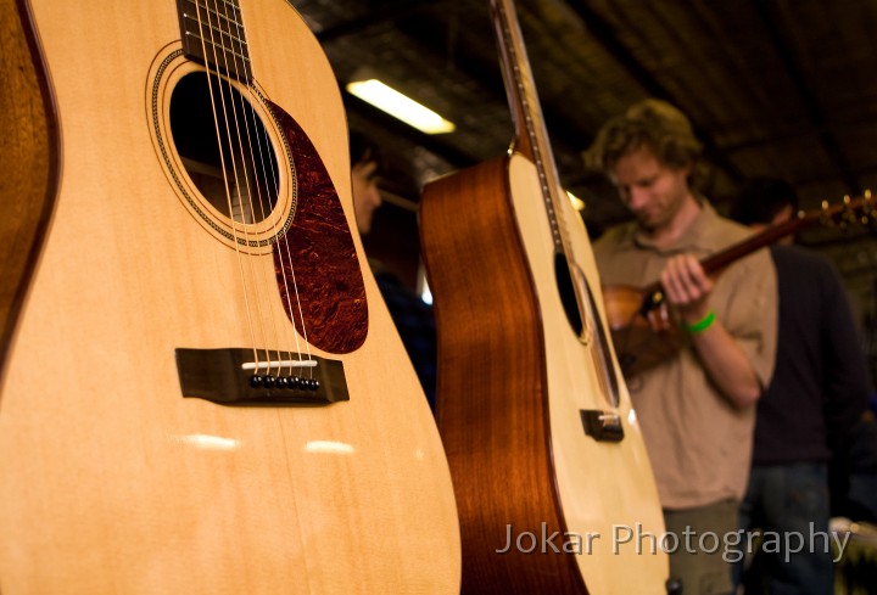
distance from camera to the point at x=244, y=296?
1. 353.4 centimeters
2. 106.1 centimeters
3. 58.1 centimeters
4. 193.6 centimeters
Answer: 2.
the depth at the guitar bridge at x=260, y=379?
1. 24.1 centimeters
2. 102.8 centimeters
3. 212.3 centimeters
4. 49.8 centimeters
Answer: 2.
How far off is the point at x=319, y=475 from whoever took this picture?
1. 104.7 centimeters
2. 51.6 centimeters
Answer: 1.
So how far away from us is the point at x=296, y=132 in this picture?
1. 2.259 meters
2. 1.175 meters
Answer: 2.
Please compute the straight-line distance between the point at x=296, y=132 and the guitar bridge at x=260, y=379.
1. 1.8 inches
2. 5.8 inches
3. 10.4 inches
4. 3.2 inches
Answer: 3.
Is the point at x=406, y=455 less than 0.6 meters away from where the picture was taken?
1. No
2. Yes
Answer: 1.
